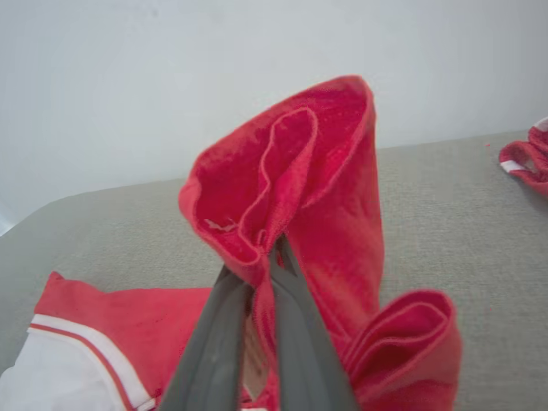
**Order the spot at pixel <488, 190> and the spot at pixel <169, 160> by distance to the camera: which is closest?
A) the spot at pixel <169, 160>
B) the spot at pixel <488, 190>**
B)

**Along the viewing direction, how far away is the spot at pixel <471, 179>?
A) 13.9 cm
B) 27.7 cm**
B)

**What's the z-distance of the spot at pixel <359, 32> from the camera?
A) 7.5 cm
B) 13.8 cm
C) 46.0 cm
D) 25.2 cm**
C)

